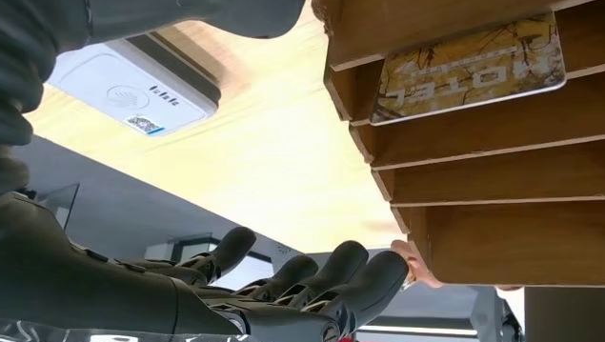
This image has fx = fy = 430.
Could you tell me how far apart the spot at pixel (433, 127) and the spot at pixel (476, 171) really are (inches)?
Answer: About 1.3 inches, straight-line.
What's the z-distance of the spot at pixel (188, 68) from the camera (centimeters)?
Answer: About 26.5 centimeters from the camera.
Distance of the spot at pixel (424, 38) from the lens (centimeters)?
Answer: Estimated at 12.8 centimeters.
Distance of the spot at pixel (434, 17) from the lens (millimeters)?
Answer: 130 millimeters from the camera.
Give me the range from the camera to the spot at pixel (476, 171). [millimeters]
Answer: Its depth is about 183 millimeters.
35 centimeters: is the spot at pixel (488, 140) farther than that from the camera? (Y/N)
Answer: N
